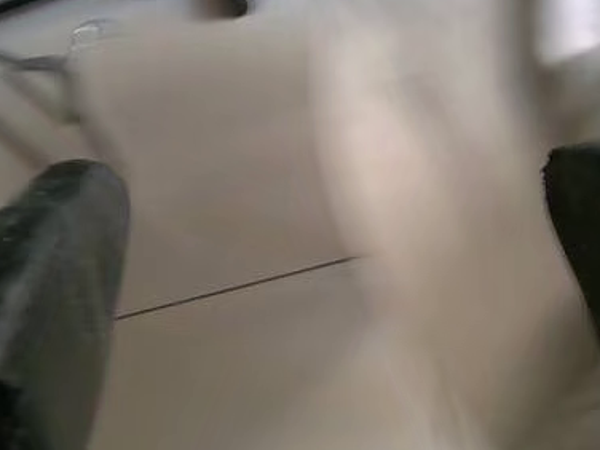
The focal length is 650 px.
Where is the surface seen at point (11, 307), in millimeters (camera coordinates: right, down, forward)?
(-28, 8, 62)

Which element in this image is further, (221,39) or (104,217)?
(221,39)

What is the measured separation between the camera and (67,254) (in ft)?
0.237

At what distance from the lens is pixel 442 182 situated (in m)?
0.206

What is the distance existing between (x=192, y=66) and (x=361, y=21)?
0.609m

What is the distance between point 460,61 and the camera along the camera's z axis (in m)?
0.213

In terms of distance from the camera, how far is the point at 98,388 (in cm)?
8.0

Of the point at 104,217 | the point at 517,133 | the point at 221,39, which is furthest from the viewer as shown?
the point at 221,39

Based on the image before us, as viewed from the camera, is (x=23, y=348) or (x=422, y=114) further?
(x=422, y=114)

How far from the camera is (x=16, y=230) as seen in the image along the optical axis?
7.0 cm

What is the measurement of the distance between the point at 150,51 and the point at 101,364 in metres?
0.805

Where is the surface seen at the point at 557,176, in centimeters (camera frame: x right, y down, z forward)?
(4.0, -0.7, 10.0)

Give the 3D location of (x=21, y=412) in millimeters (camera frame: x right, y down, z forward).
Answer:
(-27, 18, 62)

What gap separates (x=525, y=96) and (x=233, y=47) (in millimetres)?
640

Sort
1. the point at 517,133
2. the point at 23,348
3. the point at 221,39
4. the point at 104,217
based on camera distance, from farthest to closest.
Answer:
the point at 221,39
the point at 517,133
the point at 104,217
the point at 23,348

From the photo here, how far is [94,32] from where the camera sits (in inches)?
34.08

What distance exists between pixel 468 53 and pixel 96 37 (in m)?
0.757

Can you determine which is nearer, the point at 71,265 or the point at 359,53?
the point at 71,265

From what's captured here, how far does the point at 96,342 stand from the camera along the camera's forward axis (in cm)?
8.0

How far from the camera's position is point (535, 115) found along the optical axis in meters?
0.195

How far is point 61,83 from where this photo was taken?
857 millimetres

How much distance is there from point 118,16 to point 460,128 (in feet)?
2.488

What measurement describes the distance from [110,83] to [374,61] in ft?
2.232
